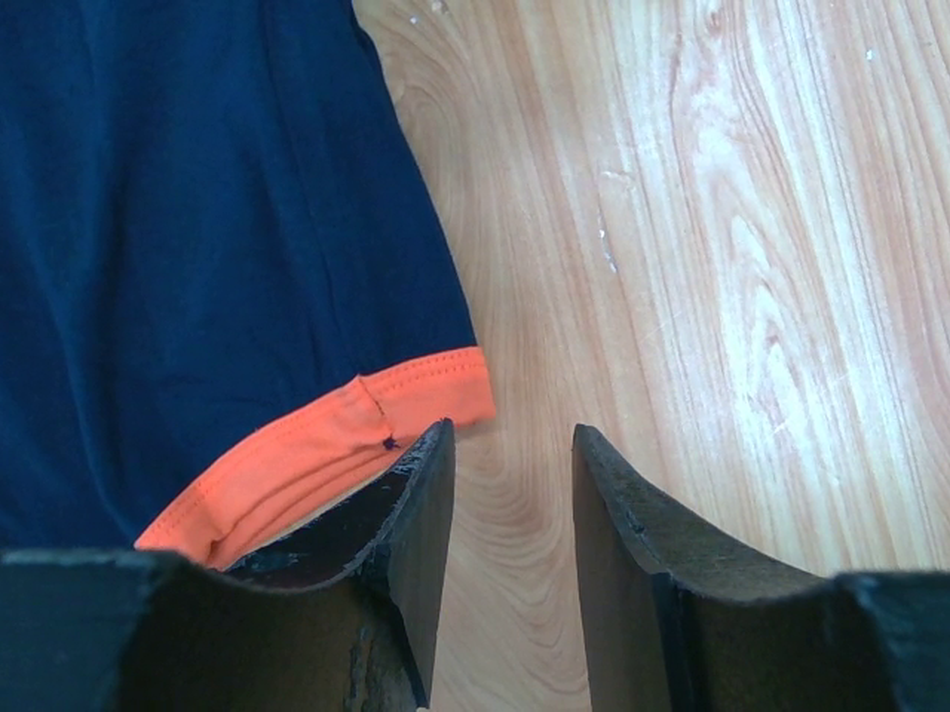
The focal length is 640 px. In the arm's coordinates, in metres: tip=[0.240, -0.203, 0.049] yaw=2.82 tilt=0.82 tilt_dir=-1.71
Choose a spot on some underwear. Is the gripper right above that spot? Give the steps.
Underwear: at (181, 310)
Where the gripper would land: (540, 410)
Error right in the picture ≈ -0.107 m
Error up in the picture ≈ 0.028 m
Picture right, in the arm's axes = (cos(yaw), sin(yaw)) = (cos(2.82), sin(2.82)) = (-0.949, 0.316)
Picture up, in the arm's axes = (-sin(yaw), cos(yaw)) = (-0.316, -0.949)
Move = error right · picture right + error up · picture up = -0.107 · (-0.949, 0.316) + 0.028 · (-0.316, -0.949) = (0.093, -0.060) m
New position = tip + move = (0.240, -0.203) + (0.093, -0.060) = (0.333, -0.263) m
Distance to move = √(0.093² + (-0.060)²) = 0.111 m
Lined up (within 0.02 m)? 0.111 ≥ 0.02, so no
